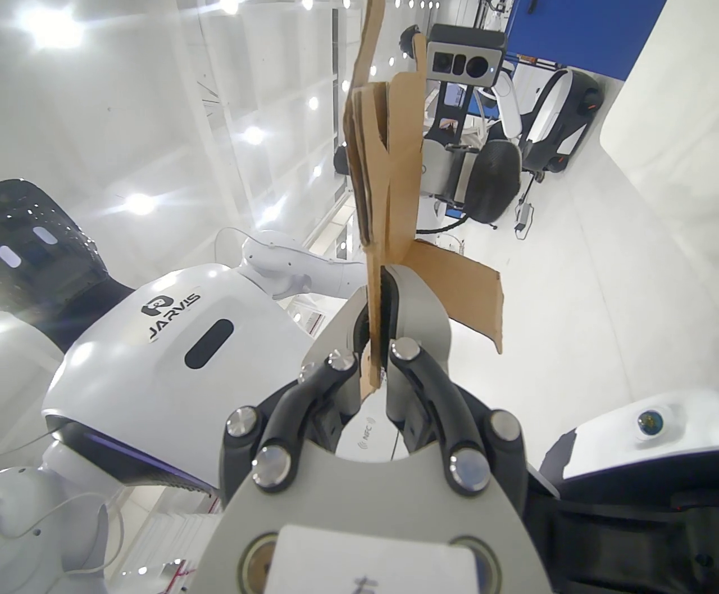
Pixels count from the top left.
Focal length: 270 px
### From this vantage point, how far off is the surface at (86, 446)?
The camera is 0.247 m from the surface at (86, 446).

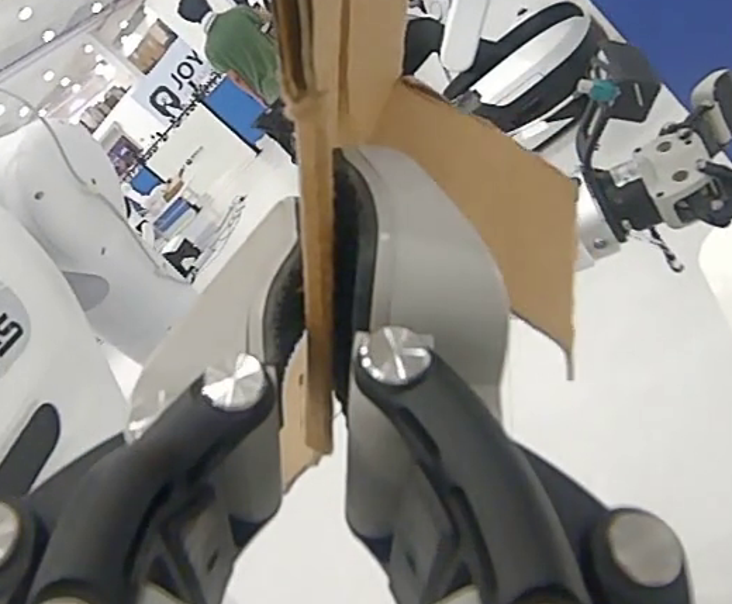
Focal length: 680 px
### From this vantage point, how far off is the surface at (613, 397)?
The camera is 1.637 m from the surface at (613, 397).

